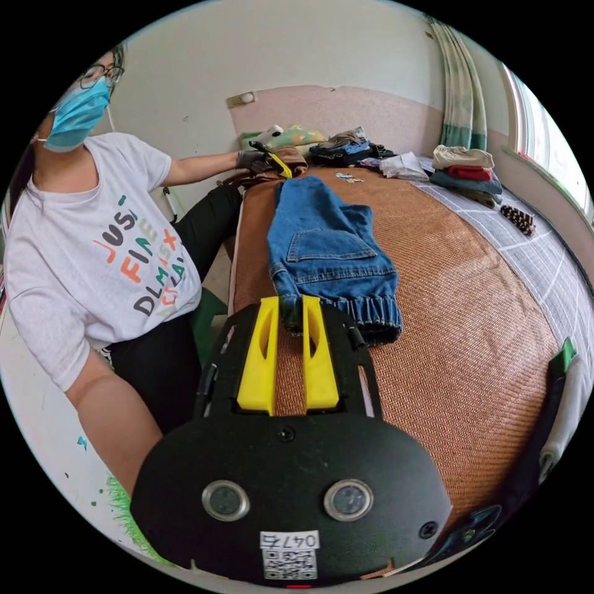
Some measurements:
(1) Which one is closer up, the surface at (189,291) or the surface at (400,236)? Format: JSON
Solution: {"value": "surface at (400,236)"}
(2) Where along the depth axis is the surface at (271,191), counting from the camera, in centimetres? Format: JSON
Solution: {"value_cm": 84.1}
(3) farther from camera: the surface at (442,270) or the surface at (166,191)? Format: JSON
Solution: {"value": "surface at (166,191)"}
(4) distance from the surface at (166,191) to the surface at (442,270), in centimetres? Format: JSON
Solution: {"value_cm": 259.1}
(5) What is the direct line distance between the surface at (152,380) and the surface at (405,274), in centimetres? Format: JSON
Solution: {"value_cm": 73.8}
(6) Distance of the surface at (405,274) from the lens, in centimetres? Format: JSON
Solution: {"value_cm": 39.9}
(7) Give the depth of the surface at (152,380) relative to the camera. I need it in centimetres. Format: JSON
Solution: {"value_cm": 34.7}
